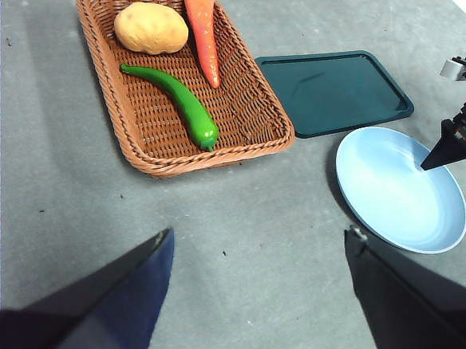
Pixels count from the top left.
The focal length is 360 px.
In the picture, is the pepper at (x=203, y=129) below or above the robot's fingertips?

above

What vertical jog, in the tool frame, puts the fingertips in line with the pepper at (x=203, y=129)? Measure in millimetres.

down: 34 millimetres

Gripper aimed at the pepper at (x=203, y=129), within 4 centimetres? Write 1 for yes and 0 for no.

0

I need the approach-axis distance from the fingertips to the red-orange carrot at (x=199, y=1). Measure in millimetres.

425 millimetres

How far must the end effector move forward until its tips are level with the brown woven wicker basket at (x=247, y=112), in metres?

0.350 metres

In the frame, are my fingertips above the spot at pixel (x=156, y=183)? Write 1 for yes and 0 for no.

0

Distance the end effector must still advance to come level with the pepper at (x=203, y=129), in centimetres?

28.5 centimetres

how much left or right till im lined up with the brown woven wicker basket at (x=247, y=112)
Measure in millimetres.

left: 18 millimetres

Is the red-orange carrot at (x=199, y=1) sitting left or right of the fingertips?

left

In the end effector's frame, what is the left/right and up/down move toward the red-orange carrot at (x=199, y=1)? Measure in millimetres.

left: 83 millimetres, then up: 108 millimetres

